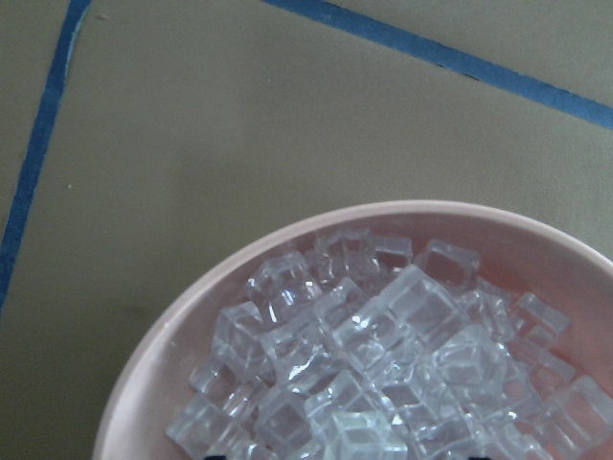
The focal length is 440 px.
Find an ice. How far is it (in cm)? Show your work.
Position in the image: (450, 264)
Endpoints: (417, 256), (476, 275)
Apparent size = √((476 - 417)² + (275 - 256)²) = 62 px
Real size ≈ 2.6 cm
Distance = focal length · real size / apparent size = 440 · 2.6 / 62 = 18.5 cm
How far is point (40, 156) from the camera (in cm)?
22.1
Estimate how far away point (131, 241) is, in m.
0.23
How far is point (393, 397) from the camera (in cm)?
16.3
